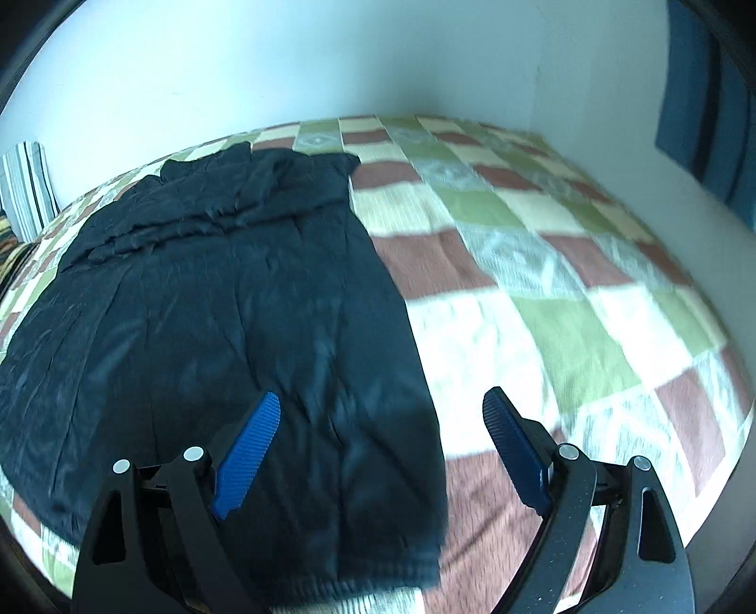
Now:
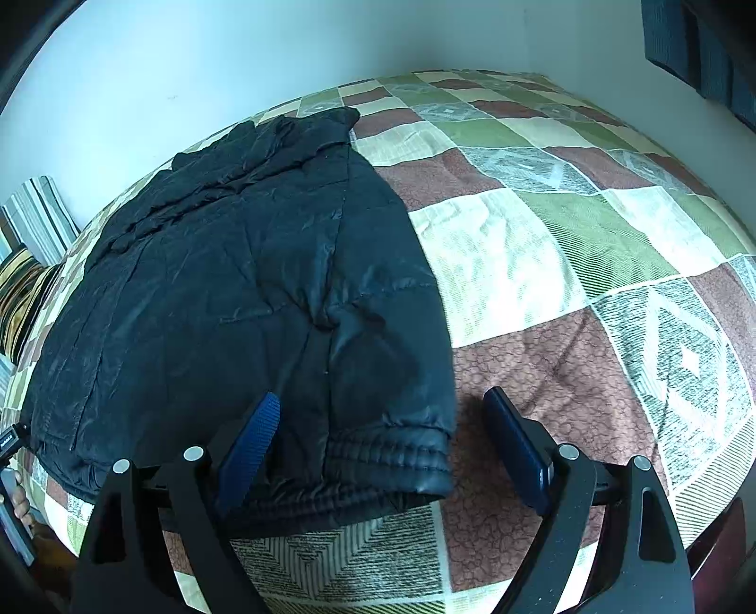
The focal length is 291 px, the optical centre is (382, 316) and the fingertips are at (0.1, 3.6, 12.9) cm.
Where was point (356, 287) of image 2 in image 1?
[362, 401]
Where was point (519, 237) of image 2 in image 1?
[507, 351]
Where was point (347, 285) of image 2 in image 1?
[354, 398]
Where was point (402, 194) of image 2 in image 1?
[398, 280]
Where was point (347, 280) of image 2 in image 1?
[352, 391]
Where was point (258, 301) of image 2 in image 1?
[251, 384]
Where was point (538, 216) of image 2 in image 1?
[528, 326]
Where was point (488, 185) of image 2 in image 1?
[483, 281]
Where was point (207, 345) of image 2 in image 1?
[198, 424]
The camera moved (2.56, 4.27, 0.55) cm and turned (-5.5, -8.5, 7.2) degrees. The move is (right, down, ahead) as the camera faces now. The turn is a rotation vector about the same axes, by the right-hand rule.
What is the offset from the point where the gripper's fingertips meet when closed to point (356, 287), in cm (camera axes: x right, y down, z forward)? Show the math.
In image 1: (362, 401)
Lens distortion: small
Without the rotation = (362, 401) rotated by (5.5, 8.5, -7.2) degrees = (414, 371)
Shift in y = 371 − 287 = 84 px
Pixels from centre = 371 − 316 = 55 px
Depth = (focal length × move down − pixels from centre × move ahead) / shift = (291 × 4.27 − 55 × 0.55) / 84 = (1242.57 − 30.25) / 84 = 1212.32 / 84 = 14.4 cm
Right of the camera = (x − centre x) × depth / focal length = (356 − 382) × 14.4 / 291 = -1.3 cm
Down from the camera = (y − centre y) × depth / focal length = (287 − 316) × 14.4 / 291 = -1.4 cm
Offset = (right, down, depth) − fingertips = (-1.3, -1.4, 14.4) − (0.1, 3.6, 12.9) = (-1.4, -5.0, 1.5) cm
Would closing now pinch that exact spot? no
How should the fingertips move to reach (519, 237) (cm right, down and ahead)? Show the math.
In image 1: (507, 351)
Lens distortion: too large to triangulate
Estimated depth ≈ 16.1 cm
Right of the camera ≈ 8.5 cm
Down from the camera ≈ -4.9 cm
Offset = (right, down, depth) − fingertips = (8.5, -4.9, 16.1) − (0.1, 3.6, 12.9) = (8.4, -8.5, 3.2) cm
Would closing now pinch that exact spot? no
